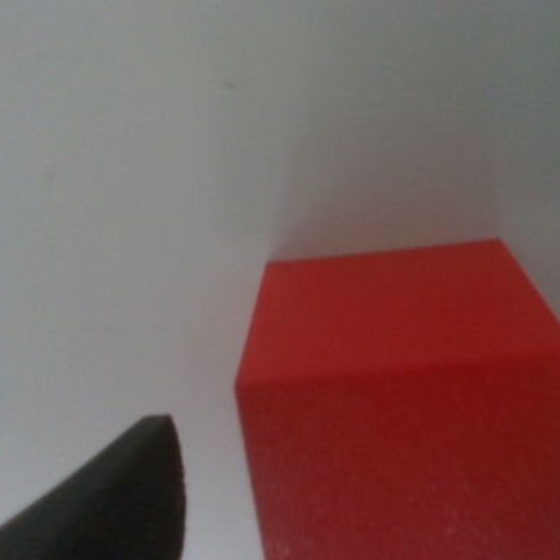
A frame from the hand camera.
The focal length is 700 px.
<question>Estimate the left/right move needed to align the gripper with the red cube. (in mm)</question>
<answer>Left: 1 mm.</answer>
<question>vertical offset, wrist-cam image, gripper line to the red cube
(in mm)</question>
<answer>Up: 19 mm.</answer>
